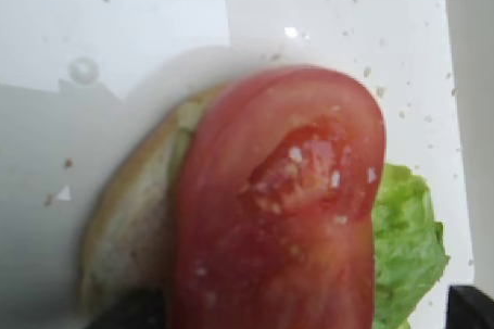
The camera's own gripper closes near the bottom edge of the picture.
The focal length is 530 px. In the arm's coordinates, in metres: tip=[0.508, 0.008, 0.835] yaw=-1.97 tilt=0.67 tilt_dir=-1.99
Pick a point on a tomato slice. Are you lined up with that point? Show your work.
Tomato slice: pixel (281, 243)
Spot straight below the gripper: (273, 299)
Offset right in the picture ≈ 0.006 m
Offset up in the picture ≈ 0.012 m
Picture right, in the arm's axes = (cos(yaw), sin(yaw)) = (cos(-1.97), sin(-1.97)) = (-0.389, -0.921)
Picture up, in the arm's axes = (-sin(yaw), cos(yaw)) = (0.921, -0.389)
Move = offset right × picture right + offset up × picture up = 0.006 × (-0.389, -0.921) + 0.012 × (0.921, -0.389) = (0.009, -0.010) m
Goal = tip + move = (0.508, 0.008) + (0.009, -0.010) = (0.517, -0.002) m
Length of the move = √(0.009² + (-0.010)²) = 0.013 m
Lined up (within 0.02 m)? 0.013 < 0.02, so yes
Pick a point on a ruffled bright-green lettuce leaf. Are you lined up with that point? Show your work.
Ruffled bright-green lettuce leaf: pixel (405, 243)
Spot straight below the gripper: (273, 299)
Offset right in the picture ≈ 0.056 m
Offset up in the picture ≈ -0.004 m
Picture right, in the arm's axes = (cos(yaw), sin(yaw)) = (cos(-1.97), sin(-1.97)) = (-0.389, -0.921)
Picture up, in the arm's axes = (-sin(yaw), cos(yaw)) = (0.921, -0.389)
Move = offset right × picture right + offset up × picture up = 0.056 × (-0.389, -0.921) + (-0.004) × (0.921, -0.389) = (-0.025, -0.050) m
Goal = tip + move = (0.508, 0.008) + (-0.025, -0.050) = (0.483, -0.042) m
Length of the move = √((-0.025)² + (-0.050)²) = 0.056 m
Lined up (within 0.02 m)? 0.056 ≥ 0.02, so no
